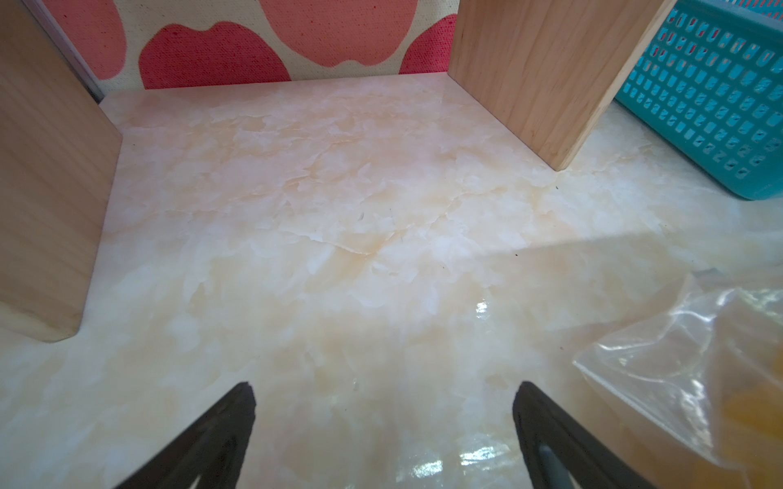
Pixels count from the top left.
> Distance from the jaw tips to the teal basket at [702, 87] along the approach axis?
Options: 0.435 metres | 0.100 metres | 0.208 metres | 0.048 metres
0.208 metres
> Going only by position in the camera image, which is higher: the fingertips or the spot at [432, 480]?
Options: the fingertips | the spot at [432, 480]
the fingertips
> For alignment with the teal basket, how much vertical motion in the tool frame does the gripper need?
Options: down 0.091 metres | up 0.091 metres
up 0.091 metres
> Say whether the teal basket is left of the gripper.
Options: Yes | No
No
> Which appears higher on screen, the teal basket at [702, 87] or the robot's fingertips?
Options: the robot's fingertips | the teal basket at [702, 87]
the teal basket at [702, 87]
